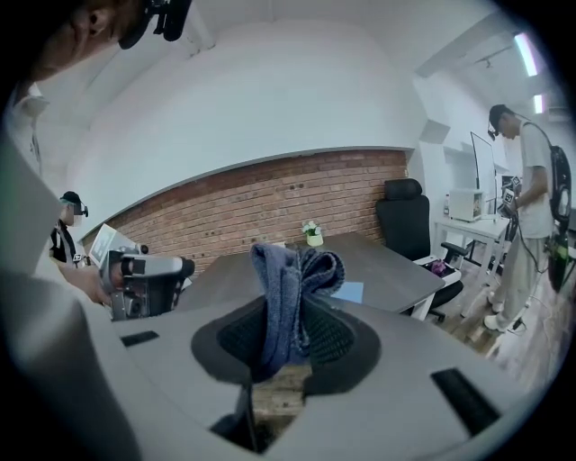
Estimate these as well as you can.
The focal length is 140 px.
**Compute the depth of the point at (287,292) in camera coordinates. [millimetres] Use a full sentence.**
The depth of the point at (287,292) is 92 mm.

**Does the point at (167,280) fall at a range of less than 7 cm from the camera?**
no

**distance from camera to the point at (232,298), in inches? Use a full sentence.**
The distance between the lens and the point at (232,298) is 21.3 in.

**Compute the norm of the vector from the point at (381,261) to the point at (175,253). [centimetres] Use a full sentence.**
Taking depth into account, the point at (381,261) and the point at (175,253) are 160.1 cm apart.

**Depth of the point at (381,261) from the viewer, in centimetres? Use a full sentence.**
In this image, the depth of the point at (381,261) is roughly 58.6 cm.

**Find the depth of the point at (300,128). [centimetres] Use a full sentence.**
The distance from the camera to the point at (300,128) is 79.7 cm.

